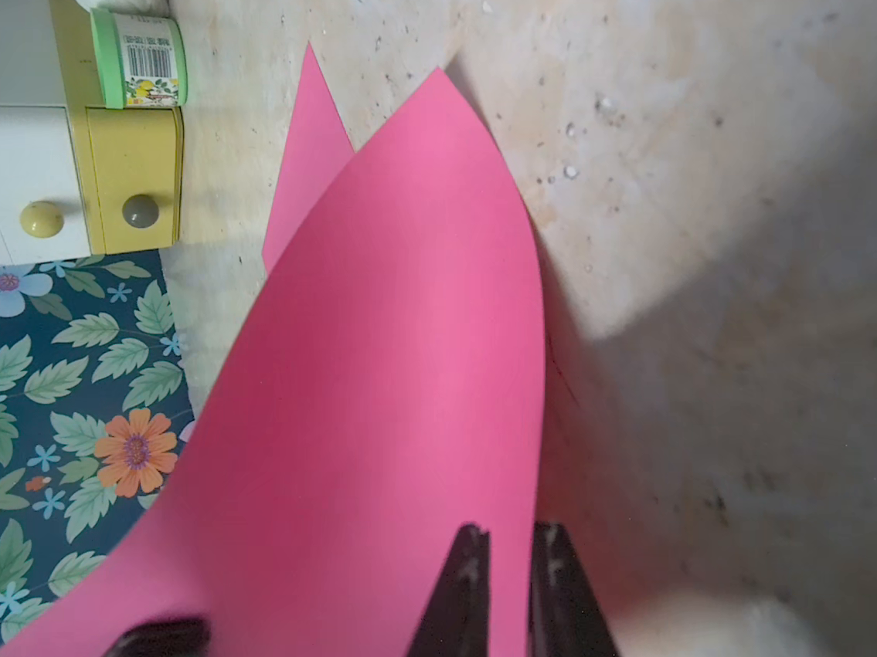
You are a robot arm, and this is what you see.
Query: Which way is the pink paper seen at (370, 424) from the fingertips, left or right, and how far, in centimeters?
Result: 3.2 centimeters left.
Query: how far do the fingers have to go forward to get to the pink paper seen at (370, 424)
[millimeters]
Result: 38 millimeters.
